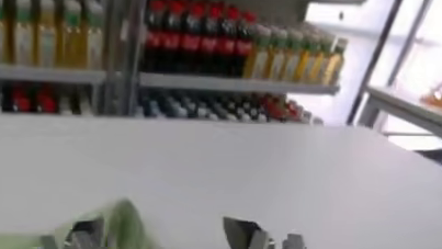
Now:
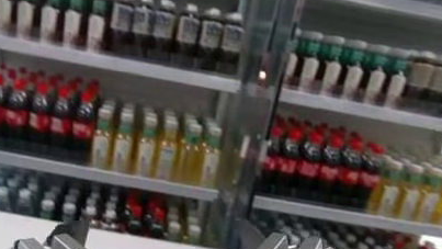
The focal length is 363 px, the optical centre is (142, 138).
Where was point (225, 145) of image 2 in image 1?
[110, 24]
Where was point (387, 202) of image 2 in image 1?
[258, 67]
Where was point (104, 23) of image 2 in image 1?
out of view
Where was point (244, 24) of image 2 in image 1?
out of view
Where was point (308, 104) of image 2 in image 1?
out of view
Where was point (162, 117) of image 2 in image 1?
out of view
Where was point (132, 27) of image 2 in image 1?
out of view
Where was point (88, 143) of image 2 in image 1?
out of view
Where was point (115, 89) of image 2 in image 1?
out of view
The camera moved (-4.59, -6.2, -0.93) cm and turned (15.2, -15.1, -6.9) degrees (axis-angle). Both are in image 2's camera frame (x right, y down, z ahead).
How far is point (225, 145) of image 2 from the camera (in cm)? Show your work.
Match in image 1: (110, 24)
Lens distortion: small
Corrected for the turn = (110, 24) rotated by (-15.2, 15.1, 6.9) degrees = (214, 126)
Shift in y = 126 - 145 = -19 px
Pixels from centre = 126 - 138 = -12 px
Depth = (focal length * move down - pixels from centre * move ahead) / shift = (363 * (-6.2) - (-12) * (-0.93)) / (-19) = (-2250.6 - 11.16) / (-19) = -2261.76 / (-19) = 119.0 cm
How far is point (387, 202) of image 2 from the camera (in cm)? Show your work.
Match in image 1: (258, 67)
Lens distortion: small
Corrected for the turn = (258, 67) rotated by (-15.2, 15.1, 6.9) degrees = (377, 184)
Shift in y = 184 - 202 = -18 px
Pixels from centre = 184 - 138 = 46 px
Depth = (focal length * move down - pixels from centre * move ahead) / shift = (363 * (-6.2) - 46 * (-0.93)) / (-18) = (-2250.6 - (-42.78)) / (-18) = -2207.82 / (-18) = 122.7 cm
